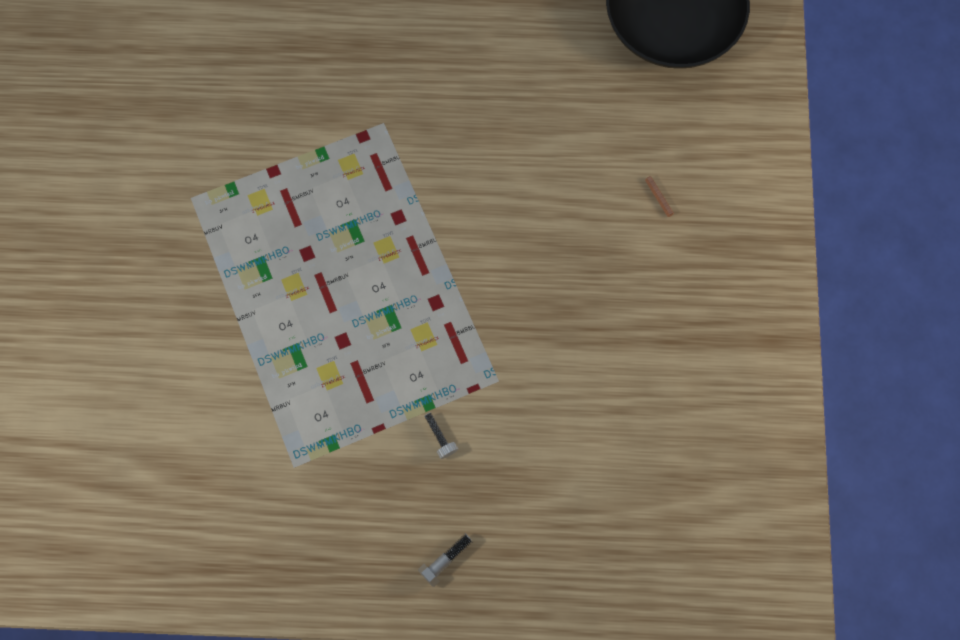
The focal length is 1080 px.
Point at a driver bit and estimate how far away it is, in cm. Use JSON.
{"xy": [659, 196], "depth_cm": 108.5}
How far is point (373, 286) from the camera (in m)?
1.067
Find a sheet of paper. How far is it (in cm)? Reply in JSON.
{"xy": [342, 294], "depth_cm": 106.5}
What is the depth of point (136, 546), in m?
0.998
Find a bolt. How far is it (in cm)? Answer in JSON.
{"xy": [441, 439], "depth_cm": 101.2}
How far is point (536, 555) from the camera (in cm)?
99.4
